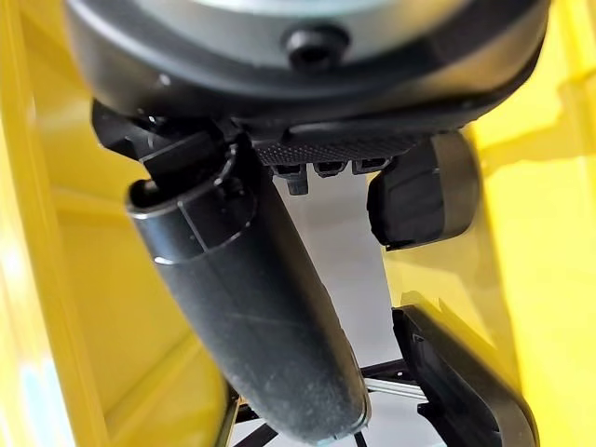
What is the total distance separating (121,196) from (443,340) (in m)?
0.427

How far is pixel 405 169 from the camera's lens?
41.5 centimetres

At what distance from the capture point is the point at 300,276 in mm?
72

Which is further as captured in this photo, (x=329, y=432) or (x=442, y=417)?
(x=442, y=417)

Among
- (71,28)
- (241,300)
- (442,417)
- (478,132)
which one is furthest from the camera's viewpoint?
(442,417)

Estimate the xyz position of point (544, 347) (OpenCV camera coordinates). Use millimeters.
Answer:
(221, 104, 255)

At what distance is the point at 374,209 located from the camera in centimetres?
52.1

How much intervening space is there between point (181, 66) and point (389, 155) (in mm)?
60

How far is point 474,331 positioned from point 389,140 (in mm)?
369

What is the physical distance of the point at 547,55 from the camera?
0.198 meters

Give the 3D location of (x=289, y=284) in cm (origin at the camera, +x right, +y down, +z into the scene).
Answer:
(-0.2, 1.3, 6.9)

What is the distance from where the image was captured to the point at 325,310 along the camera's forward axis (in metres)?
0.077

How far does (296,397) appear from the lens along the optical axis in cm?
7.8

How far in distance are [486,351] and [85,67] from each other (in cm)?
42.1

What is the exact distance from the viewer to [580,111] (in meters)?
0.186

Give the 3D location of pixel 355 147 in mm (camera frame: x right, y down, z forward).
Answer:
(15, -23, 75)

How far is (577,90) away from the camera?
185 mm

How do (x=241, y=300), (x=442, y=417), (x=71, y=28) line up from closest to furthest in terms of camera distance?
1. (x=71, y=28)
2. (x=241, y=300)
3. (x=442, y=417)

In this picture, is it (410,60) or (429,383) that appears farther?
(429,383)

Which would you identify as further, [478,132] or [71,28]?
[478,132]

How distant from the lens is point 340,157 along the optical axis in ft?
0.275

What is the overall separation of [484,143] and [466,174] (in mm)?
32

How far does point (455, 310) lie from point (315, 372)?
0.372m
